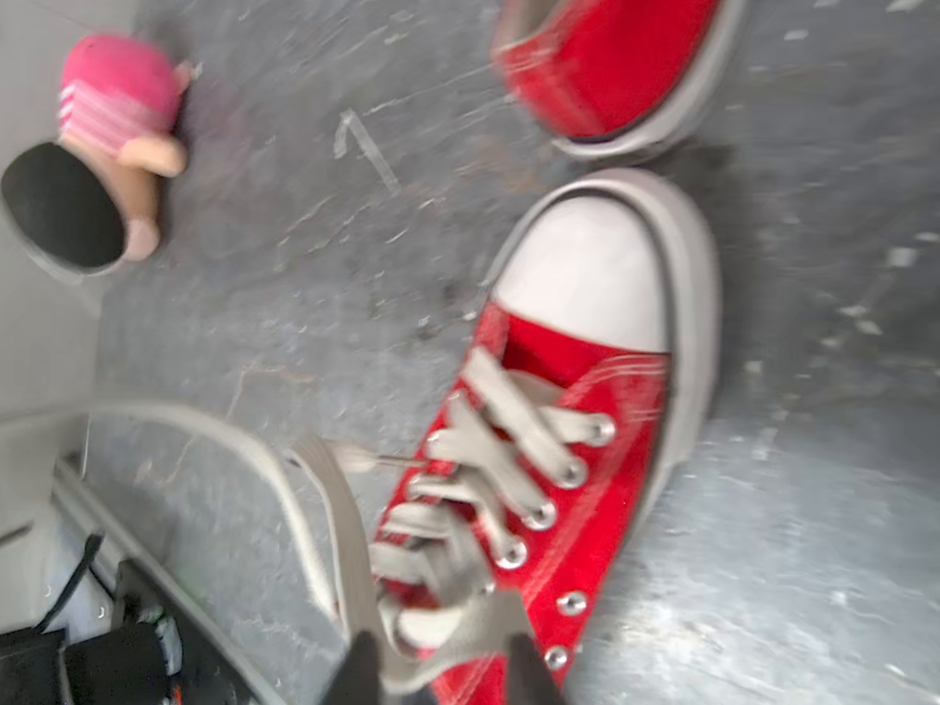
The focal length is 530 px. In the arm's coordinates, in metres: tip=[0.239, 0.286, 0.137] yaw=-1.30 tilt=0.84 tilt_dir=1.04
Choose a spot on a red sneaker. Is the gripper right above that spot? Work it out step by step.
Red sneaker: pixel (567, 424)
Going straight down, the gripper lands at: (664, 531)
Gap right in the picture ≈ -0.014 m
Gap up in the picture ≈ 0.037 m
Picture right, in the arm's axes = (cos(yaw), sin(yaw)) = (cos(-1.30), sin(-1.30)) = (0.267, -0.964)
Picture up, in the arm's axes = (-sin(yaw), cos(yaw)) = (0.964, 0.267)
Move = gap right * picture right + gap up * picture up = -0.014 * (0.267, -0.964) + 0.037 * (0.964, 0.267) = (0.032, 0.023) m
Target = tip + move = (0.239, 0.286) + (0.032, 0.023) = (0.271, 0.309) m
Length of the move = sqrt(0.032^2 + 0.023^2) = 0.039 m
Lined up (within 0.02 m)? 0.039 >= 0.02, so no
